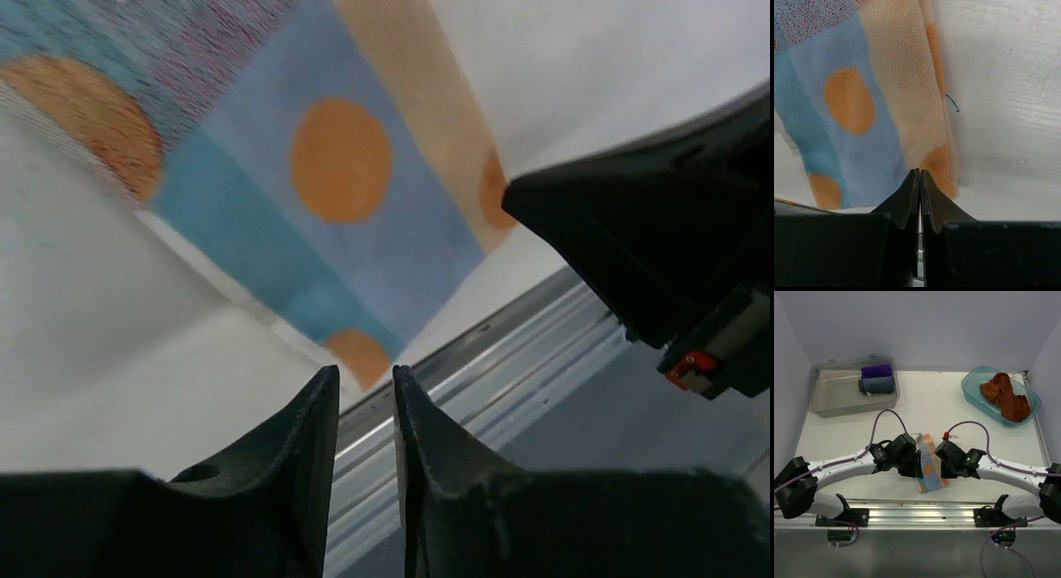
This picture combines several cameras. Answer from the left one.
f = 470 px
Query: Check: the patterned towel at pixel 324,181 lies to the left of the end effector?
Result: yes
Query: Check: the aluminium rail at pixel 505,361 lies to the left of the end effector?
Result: no
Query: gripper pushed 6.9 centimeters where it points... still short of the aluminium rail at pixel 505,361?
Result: yes
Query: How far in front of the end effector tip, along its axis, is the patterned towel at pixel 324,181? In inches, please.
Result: 3.1 inches or so.
